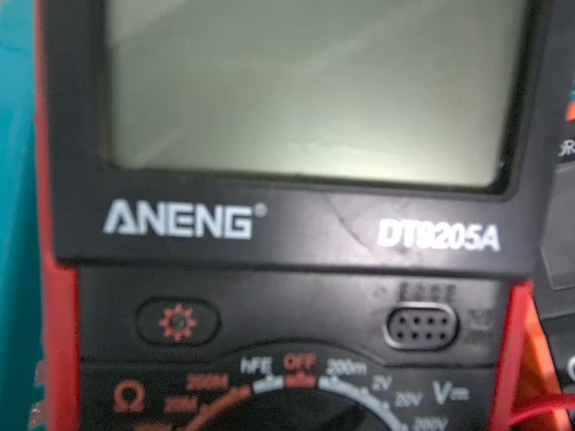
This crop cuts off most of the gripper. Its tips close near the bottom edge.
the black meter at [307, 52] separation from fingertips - 8.2 cm
